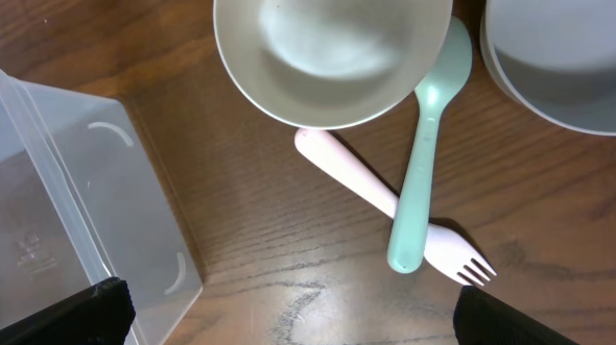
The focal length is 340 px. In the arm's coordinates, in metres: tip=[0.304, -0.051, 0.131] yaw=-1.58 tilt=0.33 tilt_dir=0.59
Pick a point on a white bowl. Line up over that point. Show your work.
White bowl: pixel (327, 58)
Where the gripper would land: (328, 205)
Gap right in the image ≈ -0.003 m
Gap up in the image ≈ 0.096 m
Image right, in the arm's axes = (cos(yaw), sin(yaw)) = (cos(-1.58), sin(-1.58)) = (-0.009, -1.000)
Image up, in the arm's axes = (-sin(yaw), cos(yaw)) = (1.000, -0.009)
Move = gap right * image right + gap up * image up = -0.003 * (-0.009, -1.000) + 0.096 * (1.000, -0.009) = (0.096, 0.002) m
Target = tip + move = (0.304, -0.051) + (0.096, 0.002) = (0.400, -0.049) m
Distance to move = sqrt(0.096^2 + 0.002^2) = 0.096 m
Already lined up (within 0.02 m)? 0.096 >= 0.02, so no
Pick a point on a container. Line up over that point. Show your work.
Container: pixel (67, 224)
Where the gripper would land: (328, 205)
Gap right in the image ≈ -0.108 m
Gap up in the image ≈ 0.008 m (measured parallel to the ground, though from here the point appears below the landing spot)
Image right, in the arm's axes = (cos(yaw), sin(yaw)) = (cos(-1.58), sin(-1.58)) = (-0.009, -1.000)
Image up, in the arm's axes = (-sin(yaw), cos(yaw)) = (1.000, -0.009)
Move = gap right * image right + gap up * image up = -0.108 * (-0.009, -1.000) + 0.008 * (1.000, -0.009) = (0.009, 0.108) m
Target = tip + move = (0.304, -0.051) + (0.009, 0.108) = (0.313, 0.057) m
Distance to move = sqrt(0.009^2 + 0.108^2) = 0.108 m
Already lined up (within 0.02 m)? 0.108 >= 0.02, so no
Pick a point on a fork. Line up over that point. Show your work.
Fork: pixel (452, 255)
Where the gripper would land: (328, 205)
Gap right in the image ≈ 0.080 m
Gap up in the image ≈ -0.027 m
Image right, in the arm's axes = (cos(yaw), sin(yaw)) = (cos(-1.58), sin(-1.58)) = (-0.009, -1.000)
Image up, in the arm's axes = (-sin(yaw), cos(yaw)) = (1.000, -0.009)
Move = gap right * image right + gap up * image up = 0.080 * (-0.009, -1.000) + (-0.027) * (1.000, -0.009) = (-0.028, -0.080) m
Target = tip + move = (0.304, -0.051) + (-0.028, -0.080) = (0.276, -0.131) m
Distance to move = sqrt((-0.028)^2 + (-0.080)^2) = 0.085 m
Already lined up (within 0.02 m)? 0.085 >= 0.02, so no
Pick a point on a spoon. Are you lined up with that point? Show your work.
Spoon: pixel (443, 82)
Where the gripper would land: (328, 205)
Gap right in the image ≈ 0.066 m
Gap up in the image ≈ 0.080 m
Image right, in the arm's axes = (cos(yaw), sin(yaw)) = (cos(-1.58), sin(-1.58)) = (-0.009, -1.000)
Image up, in the arm's axes = (-sin(yaw), cos(yaw)) = (1.000, -0.009)
Move = gap right * image right + gap up * image up = 0.066 * (-0.009, -1.000) + 0.080 * (1.000, -0.009) = (0.079, -0.067) m
Target = tip + move = (0.304, -0.051) + (0.079, -0.067) = (0.383, -0.118) m
Distance to move = sqrt(0.079^2 + (-0.067)^2) = 0.104 m
Lined up (within 0.02 m)? 0.104 >= 0.02, so no
